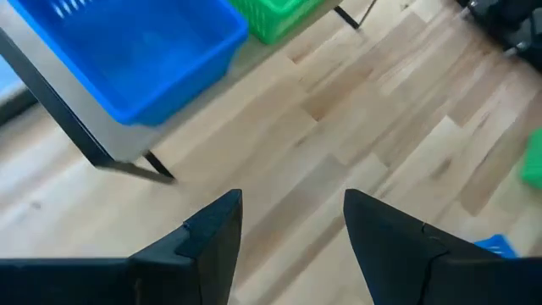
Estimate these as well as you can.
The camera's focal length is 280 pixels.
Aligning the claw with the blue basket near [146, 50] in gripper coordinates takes 12.3 cm to the left and 6.0 cm up.
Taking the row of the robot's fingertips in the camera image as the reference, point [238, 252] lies below it.
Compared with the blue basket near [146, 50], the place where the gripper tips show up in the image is lower.
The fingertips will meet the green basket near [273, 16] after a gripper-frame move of 1.0 cm to the left, 8.4 cm up and 13.8 cm forward.
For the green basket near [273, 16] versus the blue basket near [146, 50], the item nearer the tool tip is the green basket.
